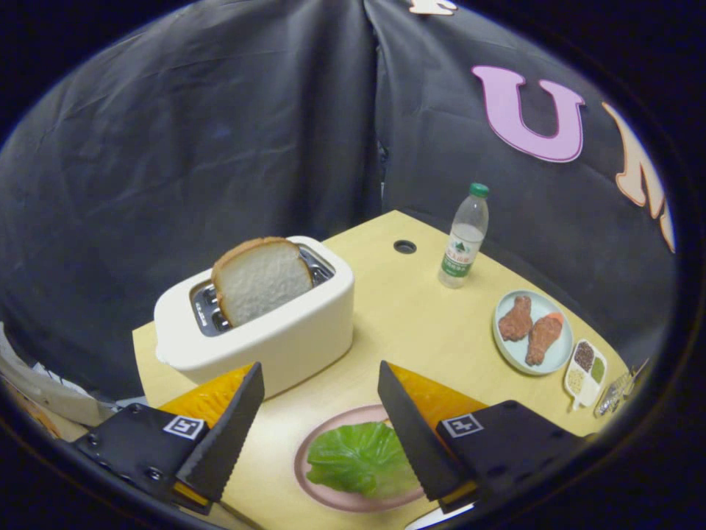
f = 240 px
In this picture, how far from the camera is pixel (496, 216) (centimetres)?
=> It's 55.7 centimetres away.
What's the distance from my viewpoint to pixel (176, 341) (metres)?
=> Looks like 0.156 metres.
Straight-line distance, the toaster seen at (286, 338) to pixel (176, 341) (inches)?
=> About 4.0 inches apart.
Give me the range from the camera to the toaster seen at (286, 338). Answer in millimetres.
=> Approximately 206 millimetres.
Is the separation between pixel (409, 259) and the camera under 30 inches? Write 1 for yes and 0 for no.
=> 1
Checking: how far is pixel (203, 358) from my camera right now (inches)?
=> 6.0 inches or so.
